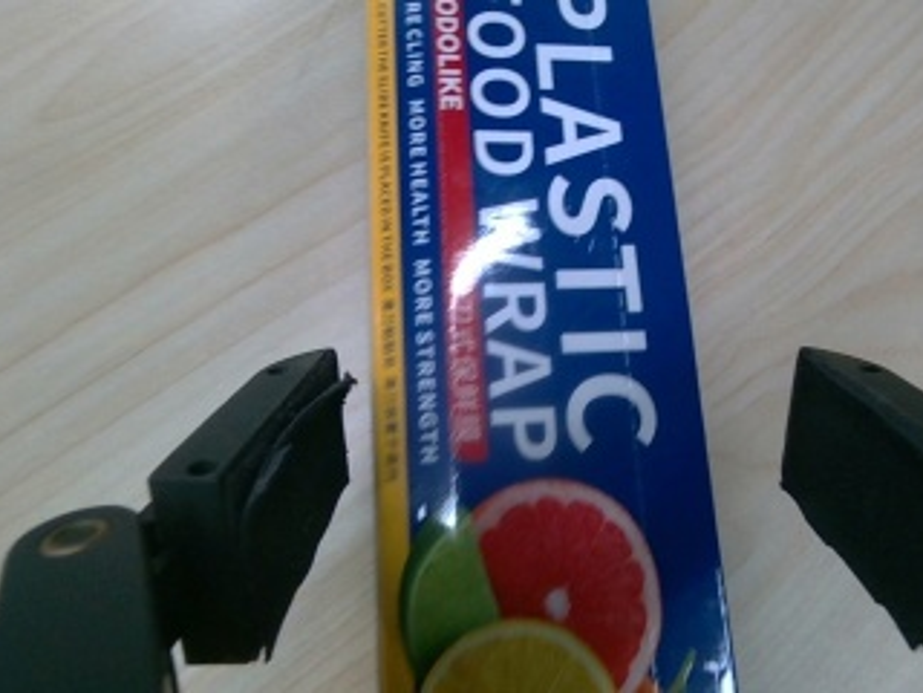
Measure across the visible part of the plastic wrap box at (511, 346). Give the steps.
True span ≈ 6.2 cm
Edges: (373, 350), (691, 343)
Span in pixels = √((691 - 373)² + (350 - 343)²) = 318 px
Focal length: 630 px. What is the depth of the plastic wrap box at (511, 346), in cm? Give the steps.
Depth = focal length × true span / span in pixels = 630 × 6.2 / 318 = 12.3 cm
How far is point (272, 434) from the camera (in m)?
0.074
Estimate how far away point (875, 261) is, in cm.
16.7
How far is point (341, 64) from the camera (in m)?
0.162
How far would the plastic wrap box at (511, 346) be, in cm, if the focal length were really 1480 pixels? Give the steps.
Depth = focal length × true span / span in pixels = 1480 × 6.2 / 318 = 28.9 cm
